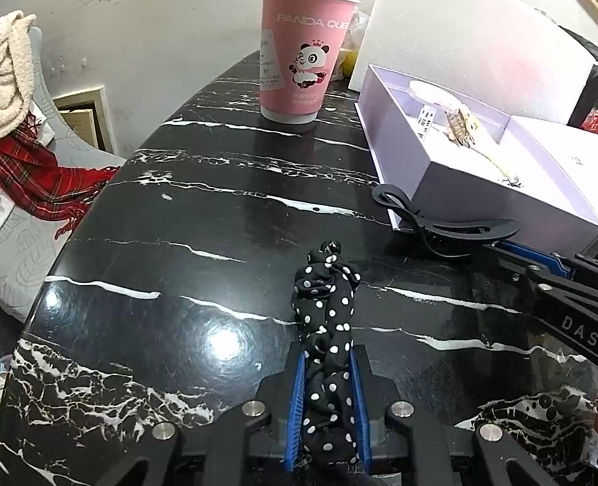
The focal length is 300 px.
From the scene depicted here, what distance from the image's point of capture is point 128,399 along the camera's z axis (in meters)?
0.099

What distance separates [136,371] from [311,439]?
8.2 centimetres

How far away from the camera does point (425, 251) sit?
0.587 ft

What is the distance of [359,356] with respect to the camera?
0.329ft

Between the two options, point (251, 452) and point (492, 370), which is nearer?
point (251, 452)

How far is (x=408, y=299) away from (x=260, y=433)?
114 millimetres

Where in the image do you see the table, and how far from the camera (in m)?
(144,221), 0.166 m

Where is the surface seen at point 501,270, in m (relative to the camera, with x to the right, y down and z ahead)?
(0.116, 0.013, 0.139)

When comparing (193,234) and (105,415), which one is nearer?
(105,415)

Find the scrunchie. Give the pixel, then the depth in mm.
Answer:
(328,317), 117 mm

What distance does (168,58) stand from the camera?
1.760 feet

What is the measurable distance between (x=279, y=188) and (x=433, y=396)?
0.520 feet

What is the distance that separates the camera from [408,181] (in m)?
0.173

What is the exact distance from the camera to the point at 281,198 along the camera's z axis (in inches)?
7.60

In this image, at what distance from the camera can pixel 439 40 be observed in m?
0.291

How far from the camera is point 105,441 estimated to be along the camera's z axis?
8.3 centimetres

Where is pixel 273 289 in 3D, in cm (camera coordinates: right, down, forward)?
(-1.3, 2.3, 14.6)

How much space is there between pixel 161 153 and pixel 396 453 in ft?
0.810

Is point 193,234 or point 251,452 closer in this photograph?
point 251,452
